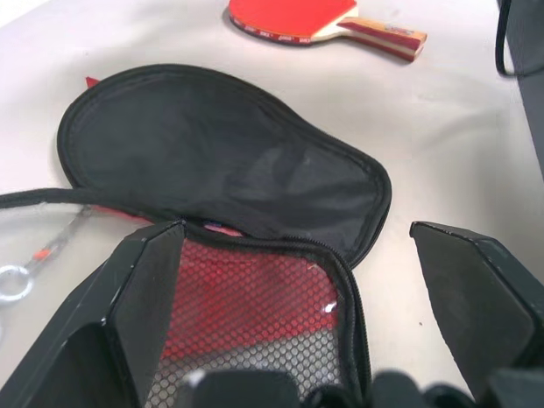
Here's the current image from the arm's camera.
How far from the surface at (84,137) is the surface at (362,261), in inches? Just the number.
8.5
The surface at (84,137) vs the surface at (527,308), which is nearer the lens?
surface at (527,308)
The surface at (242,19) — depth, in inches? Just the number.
15.5
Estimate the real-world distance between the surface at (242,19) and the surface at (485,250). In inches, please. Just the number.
15.7
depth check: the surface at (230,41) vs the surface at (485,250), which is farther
surface at (230,41)
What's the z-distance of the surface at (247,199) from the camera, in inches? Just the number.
9.2
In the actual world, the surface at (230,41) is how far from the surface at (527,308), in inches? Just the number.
15.5
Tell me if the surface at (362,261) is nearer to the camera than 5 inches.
no
